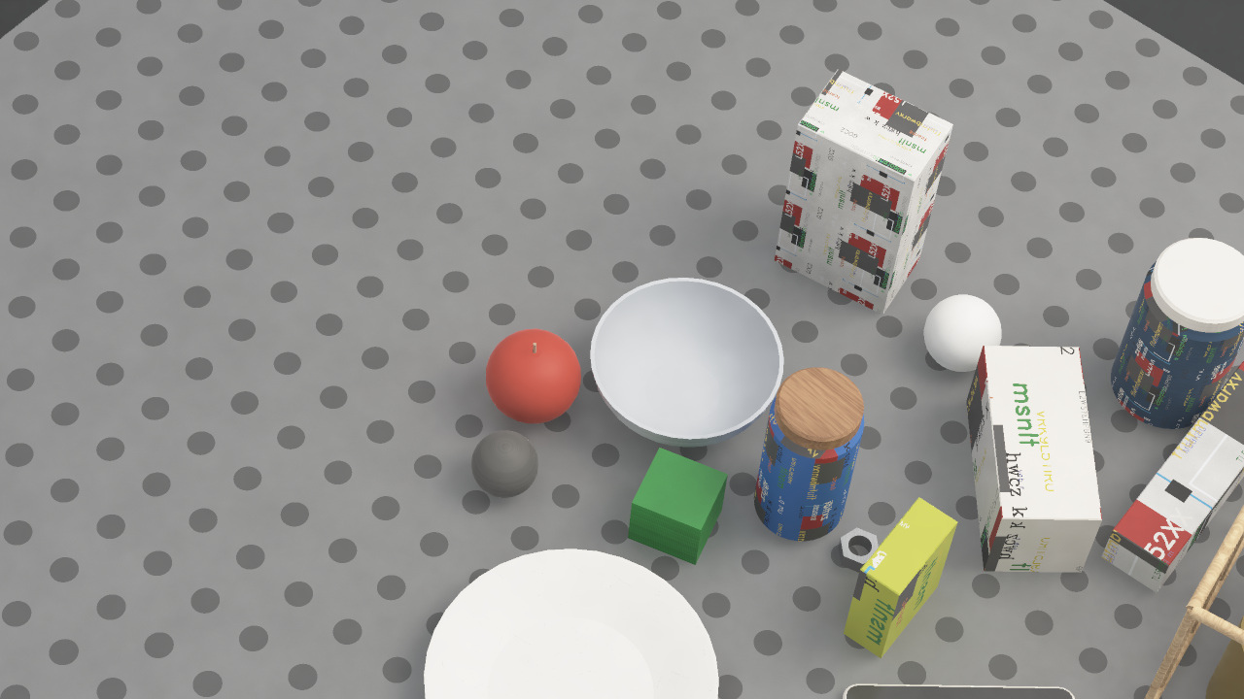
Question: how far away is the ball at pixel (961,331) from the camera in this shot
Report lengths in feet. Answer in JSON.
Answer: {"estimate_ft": 6.4}

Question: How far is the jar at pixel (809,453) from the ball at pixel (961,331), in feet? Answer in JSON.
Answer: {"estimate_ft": 0.7}

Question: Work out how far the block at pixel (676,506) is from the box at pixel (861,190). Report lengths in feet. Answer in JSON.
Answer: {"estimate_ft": 0.9}

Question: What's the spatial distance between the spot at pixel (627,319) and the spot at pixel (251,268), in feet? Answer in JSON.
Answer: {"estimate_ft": 0.9}

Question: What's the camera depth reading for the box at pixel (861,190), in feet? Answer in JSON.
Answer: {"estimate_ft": 6.3}

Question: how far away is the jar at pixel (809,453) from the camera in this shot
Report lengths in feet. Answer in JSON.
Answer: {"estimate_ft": 5.9}

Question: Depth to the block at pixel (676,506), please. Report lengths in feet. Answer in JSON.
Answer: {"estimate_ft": 6.1}

